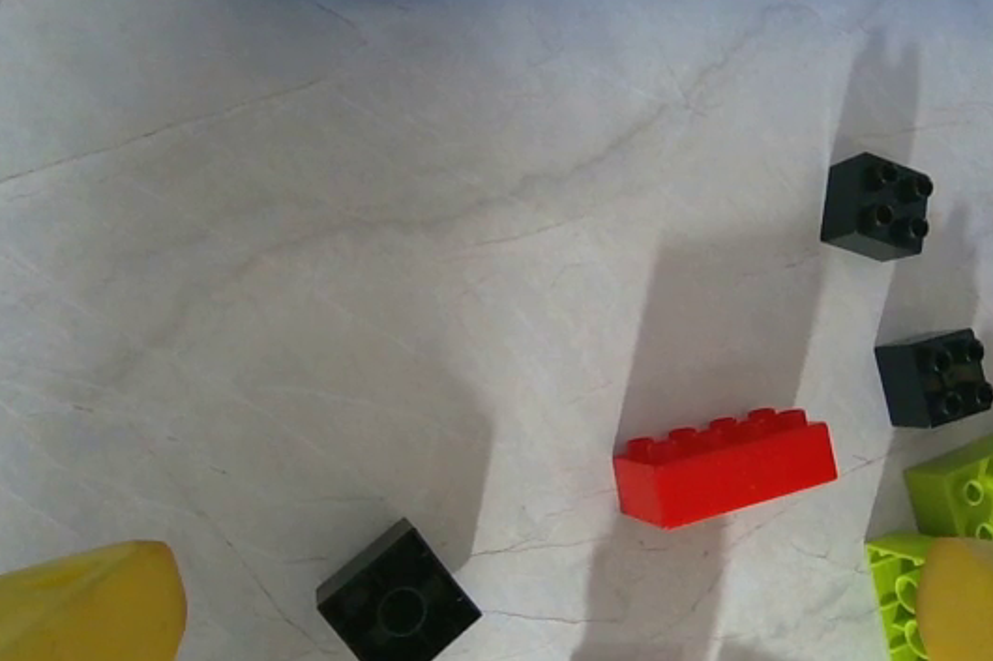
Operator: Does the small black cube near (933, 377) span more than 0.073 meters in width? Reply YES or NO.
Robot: NO
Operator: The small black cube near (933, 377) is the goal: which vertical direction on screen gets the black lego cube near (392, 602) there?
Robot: up
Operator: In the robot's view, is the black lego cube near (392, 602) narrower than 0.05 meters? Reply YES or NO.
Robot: YES
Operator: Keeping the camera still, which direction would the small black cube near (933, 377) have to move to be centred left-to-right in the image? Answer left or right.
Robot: left
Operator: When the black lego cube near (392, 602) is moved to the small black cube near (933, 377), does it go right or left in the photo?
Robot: right
